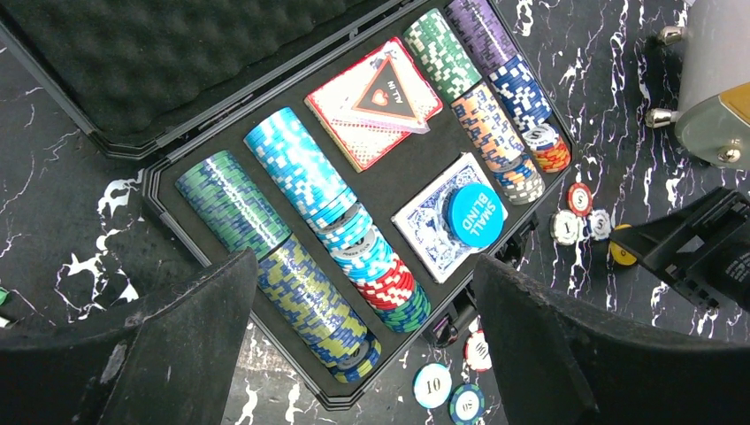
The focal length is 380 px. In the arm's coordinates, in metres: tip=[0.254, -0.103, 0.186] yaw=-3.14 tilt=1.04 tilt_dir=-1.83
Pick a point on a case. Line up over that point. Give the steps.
Case: pixel (167, 73)
Spot straight below the gripper: (297, 259)
Gap right in the picture ~ -0.082 m
Gap up in the picture ~ 0.111 m
Picture right, in the arm's axes = (cos(yaw), sin(yaw)) = (cos(-3.14), sin(-3.14)) = (-1.000, -0.002)
Picture up, in the arm's axes = (-sin(yaw), cos(yaw)) = (0.002, -1.000)
Move = gap right * picture right + gap up * picture up = -0.082 * (-1.000, -0.002) + 0.111 * (0.002, -1.000) = (0.082, -0.111) m
Target = tip + move = (0.254, -0.103) + (0.082, -0.111) = (0.336, -0.214) m
Distance to move = sqrt(0.082**2 + (-0.111)**2) = 0.138 m
Already lined up (within 0.02 m)? 0.138 >= 0.02, so no
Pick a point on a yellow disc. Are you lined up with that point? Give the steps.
Yellow disc: pixel (616, 250)
Spot straight below the gripper: (297, 259)
Gap right in the picture ~ 0.401 m
Gap up in the picture ~ 0.011 m
Picture right, in the arm's axes = (cos(yaw), sin(yaw)) = (cos(-3.14), sin(-3.14)) = (-1.000, -0.002)
Picture up, in the arm's axes = (-sin(yaw), cos(yaw)) = (0.002, -1.000)
Move = gap right * picture right + gap up * picture up = 0.401 * (-1.000, -0.002) + 0.011 * (0.002, -1.000) = (-0.401, -0.012) m
Target = tip + move = (0.254, -0.103) + (-0.401, -0.012) = (-0.147, -0.115) m
Distance to move = sqrt((-0.401)**2 + (-0.012)**2) = 0.401 m
Lined up (within 0.02 m)? 0.401 >= 0.02, so no
